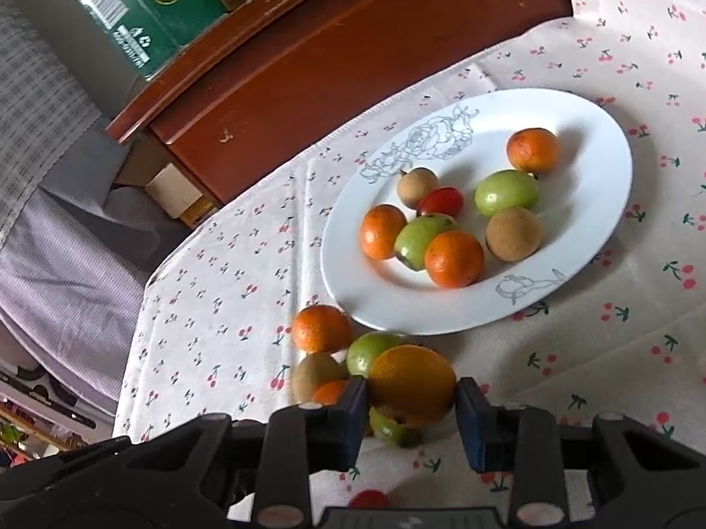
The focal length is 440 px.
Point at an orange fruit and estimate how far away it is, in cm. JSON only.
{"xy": [452, 255], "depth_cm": 21.2}
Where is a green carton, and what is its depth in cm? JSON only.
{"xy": [149, 11], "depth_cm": 28.3}
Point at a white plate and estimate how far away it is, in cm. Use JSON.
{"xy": [460, 140], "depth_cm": 31.0}
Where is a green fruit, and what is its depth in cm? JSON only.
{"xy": [509, 188], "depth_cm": 22.2}
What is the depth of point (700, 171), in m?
0.196
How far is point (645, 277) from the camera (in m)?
0.182
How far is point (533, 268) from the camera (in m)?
0.205
